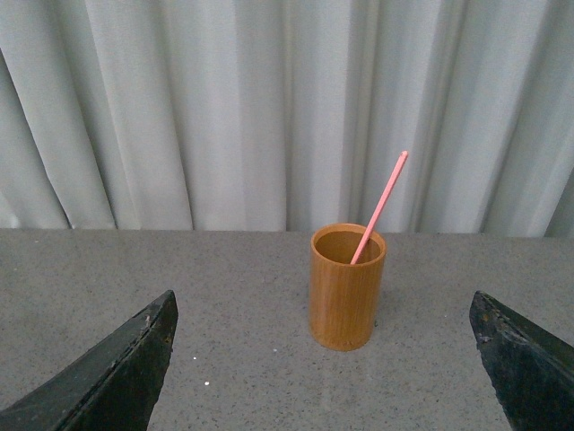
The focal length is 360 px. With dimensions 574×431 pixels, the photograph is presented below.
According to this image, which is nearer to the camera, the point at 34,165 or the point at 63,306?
the point at 63,306

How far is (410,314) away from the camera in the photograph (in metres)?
0.476

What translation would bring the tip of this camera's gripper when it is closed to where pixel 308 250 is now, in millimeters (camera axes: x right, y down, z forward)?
(27, 30, 503)

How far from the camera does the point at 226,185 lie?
0.615 m

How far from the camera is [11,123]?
0.550 meters

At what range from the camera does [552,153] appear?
0.575m

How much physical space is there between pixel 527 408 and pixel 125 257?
0.600 meters

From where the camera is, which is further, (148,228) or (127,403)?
(148,228)

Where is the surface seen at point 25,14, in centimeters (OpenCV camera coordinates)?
(-34.8, -27.3, 47.1)

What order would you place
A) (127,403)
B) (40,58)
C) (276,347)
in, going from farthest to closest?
(40,58)
(276,347)
(127,403)

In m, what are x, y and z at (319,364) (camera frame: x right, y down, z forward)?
(0.037, 0.166, 0.410)

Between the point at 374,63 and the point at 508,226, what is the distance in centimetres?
40.5

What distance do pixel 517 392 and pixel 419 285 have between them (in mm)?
468

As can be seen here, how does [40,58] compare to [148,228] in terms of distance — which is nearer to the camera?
[40,58]

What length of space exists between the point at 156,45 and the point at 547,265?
686 millimetres

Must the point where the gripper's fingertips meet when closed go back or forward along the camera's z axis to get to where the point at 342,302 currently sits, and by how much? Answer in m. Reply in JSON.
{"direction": "forward", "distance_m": 0.284}

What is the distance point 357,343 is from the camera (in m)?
0.423

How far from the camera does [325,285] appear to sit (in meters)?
0.384

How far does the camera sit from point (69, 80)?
21.16 inches

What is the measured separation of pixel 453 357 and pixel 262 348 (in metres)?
0.226

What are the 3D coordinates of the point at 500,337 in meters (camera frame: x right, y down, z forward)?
(0.052, 0.029, 0.087)

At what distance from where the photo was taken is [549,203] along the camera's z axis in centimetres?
61.0

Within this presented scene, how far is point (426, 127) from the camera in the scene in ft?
1.861

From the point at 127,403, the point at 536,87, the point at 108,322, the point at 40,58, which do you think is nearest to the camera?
the point at 127,403

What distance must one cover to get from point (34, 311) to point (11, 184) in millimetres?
263

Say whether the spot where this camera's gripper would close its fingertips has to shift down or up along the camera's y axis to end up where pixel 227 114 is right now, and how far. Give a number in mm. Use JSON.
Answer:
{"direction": "up", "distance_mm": 184}

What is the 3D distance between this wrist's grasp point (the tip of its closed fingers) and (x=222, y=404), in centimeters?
32.5
